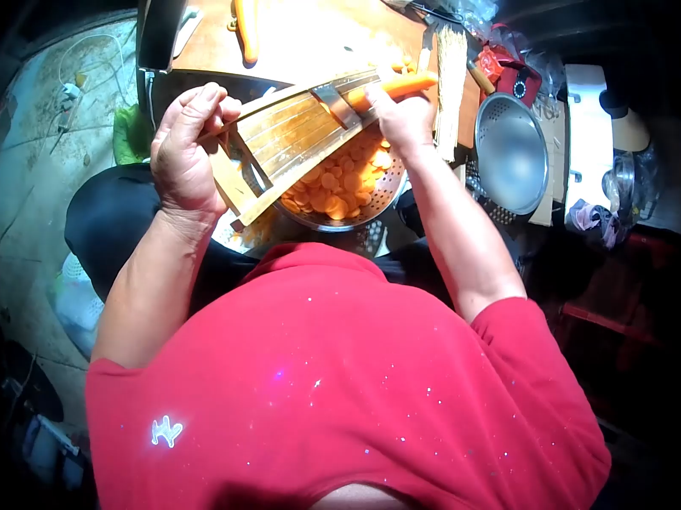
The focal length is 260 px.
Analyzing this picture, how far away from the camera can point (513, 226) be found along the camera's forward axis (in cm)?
79.7

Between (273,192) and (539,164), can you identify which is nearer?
(273,192)

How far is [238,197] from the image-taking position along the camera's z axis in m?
0.216

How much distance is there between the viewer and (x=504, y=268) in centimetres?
26.0

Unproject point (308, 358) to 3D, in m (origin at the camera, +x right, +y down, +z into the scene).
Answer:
(-0.022, 0.069, 0.164)

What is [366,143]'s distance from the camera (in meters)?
0.527

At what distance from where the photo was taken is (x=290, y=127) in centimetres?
25.8

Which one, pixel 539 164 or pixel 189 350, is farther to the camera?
pixel 539 164

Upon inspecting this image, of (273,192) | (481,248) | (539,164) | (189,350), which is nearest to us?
(189,350)

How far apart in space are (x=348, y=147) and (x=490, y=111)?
522 millimetres

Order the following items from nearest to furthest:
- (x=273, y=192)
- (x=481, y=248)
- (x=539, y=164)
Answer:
1. (x=273, y=192)
2. (x=481, y=248)
3. (x=539, y=164)

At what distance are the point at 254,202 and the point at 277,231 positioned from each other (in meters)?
0.497

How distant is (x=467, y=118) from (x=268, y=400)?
69.5 centimetres

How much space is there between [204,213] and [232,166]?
51 mm

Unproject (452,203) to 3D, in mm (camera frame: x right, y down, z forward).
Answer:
(131, -60, 286)

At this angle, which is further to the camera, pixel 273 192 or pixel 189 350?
pixel 273 192

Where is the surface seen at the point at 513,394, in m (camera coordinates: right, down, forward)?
(0.121, 0.102, 0.137)

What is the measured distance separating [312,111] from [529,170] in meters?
0.768

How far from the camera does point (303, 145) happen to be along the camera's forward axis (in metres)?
0.267

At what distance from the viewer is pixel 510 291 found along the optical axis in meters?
0.243

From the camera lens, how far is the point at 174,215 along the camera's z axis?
0.178 meters

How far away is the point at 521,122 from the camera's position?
2.047ft

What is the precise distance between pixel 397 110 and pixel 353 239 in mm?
532
